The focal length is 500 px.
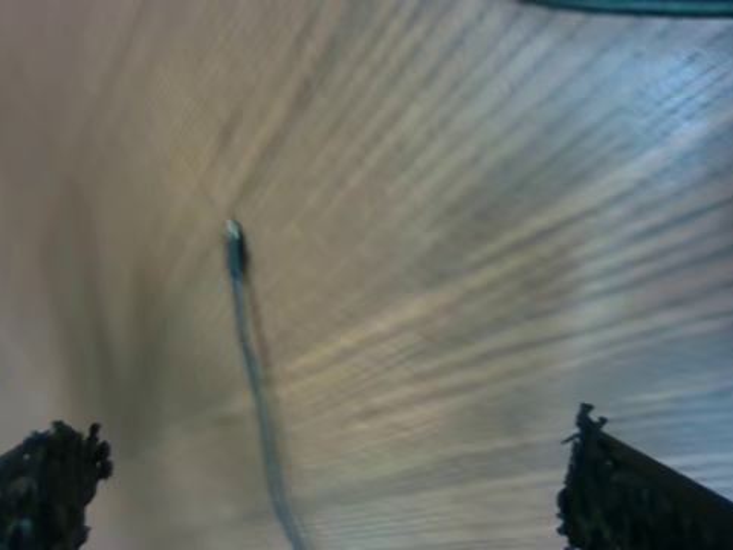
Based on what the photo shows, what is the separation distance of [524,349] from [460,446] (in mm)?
58

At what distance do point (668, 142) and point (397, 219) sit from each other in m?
0.10

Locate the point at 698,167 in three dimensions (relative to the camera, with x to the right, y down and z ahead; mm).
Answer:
(94, -31, 146)

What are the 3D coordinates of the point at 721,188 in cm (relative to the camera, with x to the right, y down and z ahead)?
(9.9, -2.4, 14.4)

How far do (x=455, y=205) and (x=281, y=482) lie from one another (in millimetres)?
208

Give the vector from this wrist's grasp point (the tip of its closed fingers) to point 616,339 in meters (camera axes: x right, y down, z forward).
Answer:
(0.089, -0.013, 0.076)

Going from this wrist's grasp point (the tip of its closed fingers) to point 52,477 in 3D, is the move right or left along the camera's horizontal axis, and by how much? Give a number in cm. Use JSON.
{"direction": "left", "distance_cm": 4.5}

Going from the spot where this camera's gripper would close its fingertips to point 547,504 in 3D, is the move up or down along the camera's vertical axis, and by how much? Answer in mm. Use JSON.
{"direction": "down", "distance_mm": 57}

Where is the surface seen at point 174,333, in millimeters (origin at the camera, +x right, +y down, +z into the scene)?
(-131, 40, 329)

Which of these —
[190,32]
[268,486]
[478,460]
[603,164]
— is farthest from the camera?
[268,486]

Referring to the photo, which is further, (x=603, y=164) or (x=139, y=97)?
(x=139, y=97)

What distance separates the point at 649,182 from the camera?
0.502 feet

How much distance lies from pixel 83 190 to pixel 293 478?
255 millimetres

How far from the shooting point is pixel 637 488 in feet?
0.26

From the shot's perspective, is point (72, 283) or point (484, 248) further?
point (72, 283)

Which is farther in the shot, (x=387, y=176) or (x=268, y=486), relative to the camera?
(x=268, y=486)

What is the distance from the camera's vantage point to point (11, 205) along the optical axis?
0.44 m

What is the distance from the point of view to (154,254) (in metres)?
0.32

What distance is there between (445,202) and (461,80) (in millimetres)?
44

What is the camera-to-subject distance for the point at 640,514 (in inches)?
3.04

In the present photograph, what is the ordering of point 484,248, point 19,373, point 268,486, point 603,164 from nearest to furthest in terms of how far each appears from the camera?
point 603,164 → point 484,248 → point 268,486 → point 19,373

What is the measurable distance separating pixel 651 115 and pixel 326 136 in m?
0.12

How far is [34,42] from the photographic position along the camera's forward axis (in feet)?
1.11

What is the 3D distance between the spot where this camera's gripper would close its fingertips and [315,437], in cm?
18.7

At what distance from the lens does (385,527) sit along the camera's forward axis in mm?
258

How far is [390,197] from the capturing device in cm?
20.5

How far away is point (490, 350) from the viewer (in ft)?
0.65
